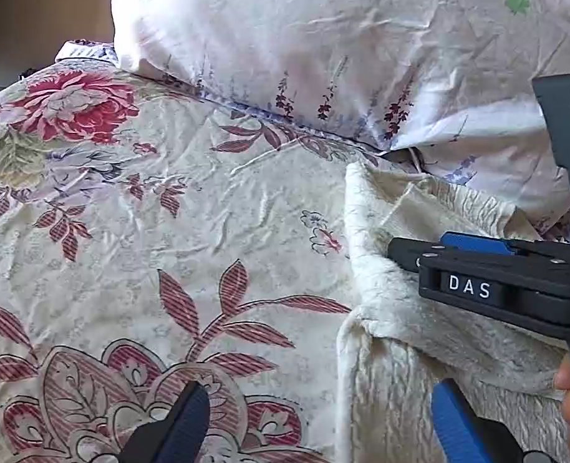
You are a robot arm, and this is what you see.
(1) Give me the depth of point (20, 139). (Unit: meters)
Solution: It's roughly 0.238 meters from the lens.
(2) Point to a floral bedspread, then give the depth in meters.
Solution: (75, 271), 0.176 meters
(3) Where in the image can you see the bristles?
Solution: This photo doesn't show any bristles.
